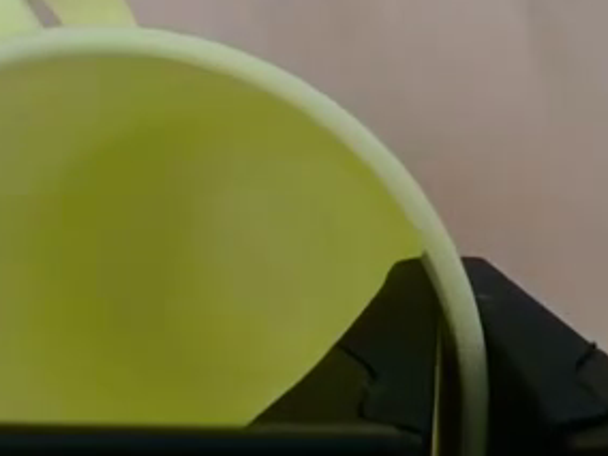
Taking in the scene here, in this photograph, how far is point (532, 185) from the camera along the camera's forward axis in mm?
180

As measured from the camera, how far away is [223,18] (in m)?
0.19

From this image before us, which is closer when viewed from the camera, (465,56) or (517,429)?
(517,429)

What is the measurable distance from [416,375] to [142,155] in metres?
0.07

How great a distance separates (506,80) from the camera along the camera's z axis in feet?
0.59

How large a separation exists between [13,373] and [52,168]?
35 mm

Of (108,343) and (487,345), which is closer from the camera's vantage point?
(487,345)

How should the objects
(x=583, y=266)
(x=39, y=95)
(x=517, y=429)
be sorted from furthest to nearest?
(x=583, y=266)
(x=39, y=95)
(x=517, y=429)

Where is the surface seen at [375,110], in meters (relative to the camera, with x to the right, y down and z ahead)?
(0.020, -0.032, 0.186)

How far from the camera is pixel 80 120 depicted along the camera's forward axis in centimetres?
10.1

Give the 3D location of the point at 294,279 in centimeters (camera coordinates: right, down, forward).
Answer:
(-0.1, 1.0, 14.0)

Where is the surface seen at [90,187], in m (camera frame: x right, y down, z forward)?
(-0.036, -0.007, 0.122)

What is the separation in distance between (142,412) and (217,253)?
0.03 meters

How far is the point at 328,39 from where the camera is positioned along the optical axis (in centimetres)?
18.8

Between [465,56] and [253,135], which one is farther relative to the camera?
[465,56]

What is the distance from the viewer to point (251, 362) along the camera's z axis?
142mm

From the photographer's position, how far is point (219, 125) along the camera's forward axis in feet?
0.39

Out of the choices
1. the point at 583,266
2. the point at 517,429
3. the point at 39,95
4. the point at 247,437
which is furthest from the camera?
the point at 583,266

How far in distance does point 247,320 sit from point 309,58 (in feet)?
0.27

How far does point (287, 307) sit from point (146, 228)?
31 mm

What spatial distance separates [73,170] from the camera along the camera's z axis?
114 mm

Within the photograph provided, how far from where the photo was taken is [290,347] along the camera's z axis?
5.57 inches
